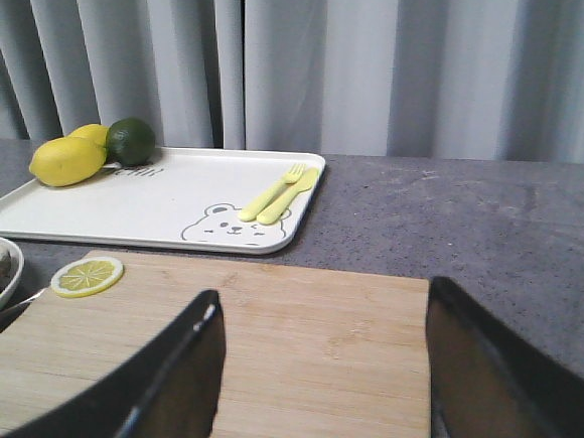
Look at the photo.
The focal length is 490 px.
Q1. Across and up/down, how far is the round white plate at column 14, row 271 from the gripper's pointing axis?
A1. 27 cm to the left and 15 cm down

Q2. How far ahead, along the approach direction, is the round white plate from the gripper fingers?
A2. 28 cm

